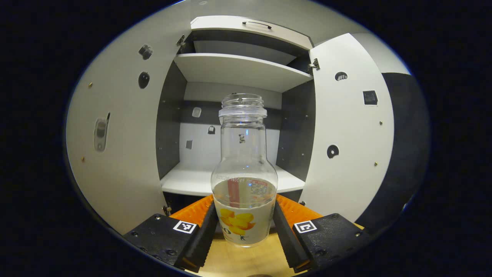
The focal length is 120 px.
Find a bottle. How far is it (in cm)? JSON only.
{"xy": [244, 173], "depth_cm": 9.2}
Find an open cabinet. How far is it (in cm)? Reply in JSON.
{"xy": [238, 69], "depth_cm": 37.4}
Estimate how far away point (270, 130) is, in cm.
59.9
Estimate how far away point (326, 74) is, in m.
0.274
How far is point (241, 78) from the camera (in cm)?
45.8
